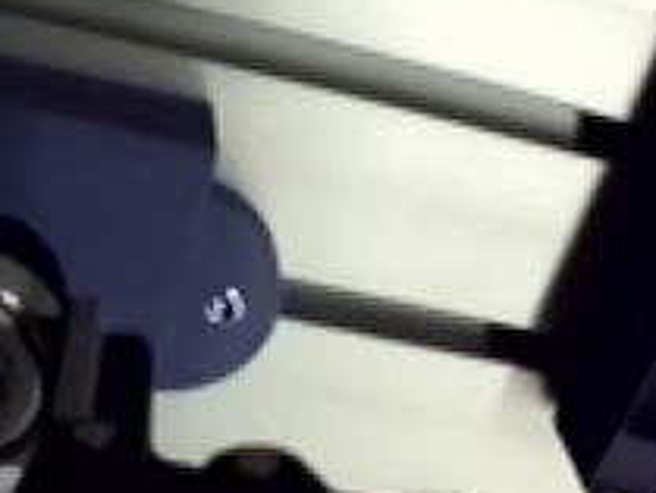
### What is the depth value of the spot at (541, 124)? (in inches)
9.7

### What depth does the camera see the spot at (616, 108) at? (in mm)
238

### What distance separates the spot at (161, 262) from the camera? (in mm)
214

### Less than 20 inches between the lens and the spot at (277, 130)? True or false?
True

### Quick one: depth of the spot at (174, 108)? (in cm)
21.8

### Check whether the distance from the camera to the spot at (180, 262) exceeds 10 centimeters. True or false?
True

